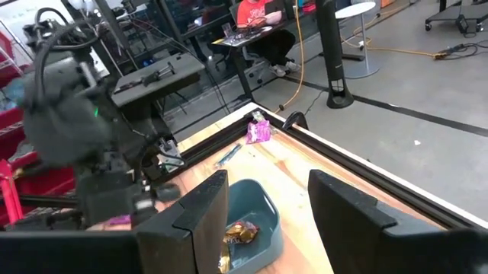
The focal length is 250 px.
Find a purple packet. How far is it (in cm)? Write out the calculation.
Location: (258, 135)
Edge pixels: (247, 133), (270, 129)
Size in the image = sqrt((270 - 247)^2 + (133 - 129)^2) = 23 px
True size ≈ 7.2 cm
Distance = focal length * true size / size in the image = 250 * 7.2 / 23 = 78.3 cm
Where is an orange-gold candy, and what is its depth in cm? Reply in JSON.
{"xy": [241, 233], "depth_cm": 44.4}
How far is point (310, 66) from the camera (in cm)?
341.7
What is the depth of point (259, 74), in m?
3.463
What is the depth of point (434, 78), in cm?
222.5
